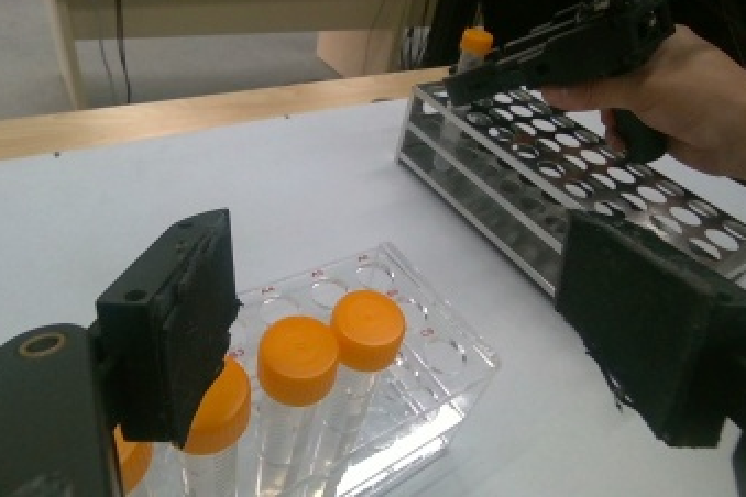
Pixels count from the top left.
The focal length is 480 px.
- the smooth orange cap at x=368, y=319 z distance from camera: 0.13 metres
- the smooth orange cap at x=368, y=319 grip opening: 0.02 metres
